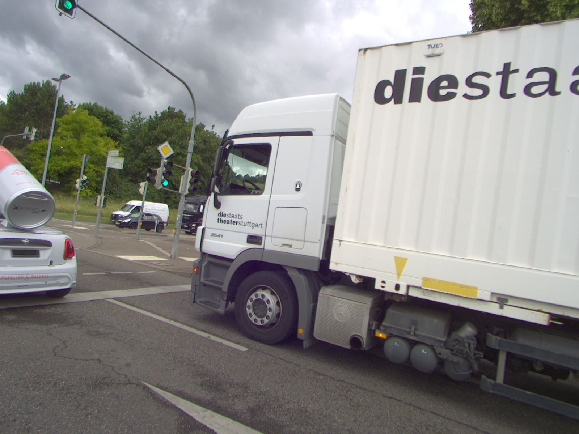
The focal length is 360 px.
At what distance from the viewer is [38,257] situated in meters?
4.41

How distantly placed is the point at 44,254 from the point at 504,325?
5643mm

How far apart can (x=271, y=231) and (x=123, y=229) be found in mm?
22734

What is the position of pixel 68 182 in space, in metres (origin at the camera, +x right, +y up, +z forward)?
(-32.27, 4.88, 51.04)

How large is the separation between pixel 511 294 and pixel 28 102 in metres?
59.2

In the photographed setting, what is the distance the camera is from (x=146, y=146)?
5590 centimetres

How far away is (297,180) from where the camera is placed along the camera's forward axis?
4.63 m

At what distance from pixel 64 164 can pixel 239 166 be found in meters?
47.2

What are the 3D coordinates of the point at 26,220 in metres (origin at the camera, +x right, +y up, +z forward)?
(-3.26, -0.05, 4.30)

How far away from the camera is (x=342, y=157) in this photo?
14.4 ft

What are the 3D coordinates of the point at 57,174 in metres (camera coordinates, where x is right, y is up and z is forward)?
(-29.43, 5.14, 44.21)

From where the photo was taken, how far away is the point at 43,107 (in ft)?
152

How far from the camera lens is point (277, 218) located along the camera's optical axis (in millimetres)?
4709

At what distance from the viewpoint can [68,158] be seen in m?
45.4

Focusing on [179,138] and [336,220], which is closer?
[336,220]

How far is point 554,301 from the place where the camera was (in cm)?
324

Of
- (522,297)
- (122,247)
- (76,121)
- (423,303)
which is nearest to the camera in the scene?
(522,297)

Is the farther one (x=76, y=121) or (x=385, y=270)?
(x=76, y=121)

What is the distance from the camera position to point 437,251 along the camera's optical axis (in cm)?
374

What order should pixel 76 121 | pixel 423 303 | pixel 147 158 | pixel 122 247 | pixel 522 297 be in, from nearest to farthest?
pixel 522 297, pixel 423 303, pixel 122 247, pixel 76 121, pixel 147 158

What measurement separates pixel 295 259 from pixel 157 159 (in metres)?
54.8

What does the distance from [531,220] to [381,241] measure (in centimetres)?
137

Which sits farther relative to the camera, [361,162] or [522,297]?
[361,162]
